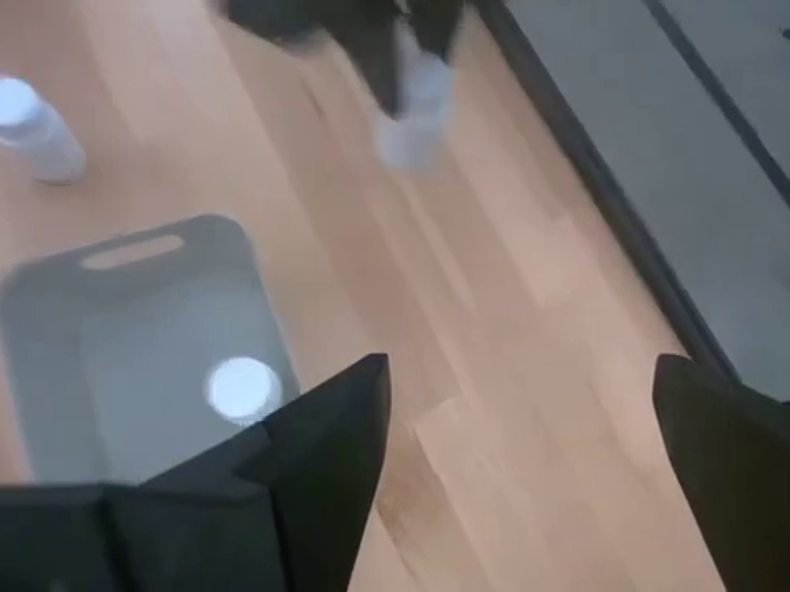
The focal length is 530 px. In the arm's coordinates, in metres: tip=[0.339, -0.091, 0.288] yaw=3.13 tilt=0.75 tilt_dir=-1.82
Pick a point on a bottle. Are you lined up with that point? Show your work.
Bottle: at (22, 120)
Where the gripper would land if lowered vertically: (390, 464)
Gap right in the image ~ -0.251 m
Gap up in the image ~ 0.201 m
Image right, in the arm's axes = (cos(yaw), sin(yaw)) = (cos(3.13), sin(3.13)) = (-1.000, 0.012)
Image up, in the arm's axes = (-sin(yaw), cos(yaw)) = (-0.012, -1.000)
Move = gap right * image right + gap up * image up = -0.251 * (-1.000, 0.012) + 0.201 * (-0.012, -1.000) = (0.249, -0.204) m
Goal = tip + move = (0.339, -0.091) + (0.249, -0.204) = (0.588, -0.295) m
Length of the move = sqrt(0.249**2 + (-0.204)**2) = 0.322 m
Lined up (within 0.02 m)? 0.322 >= 0.02, so no
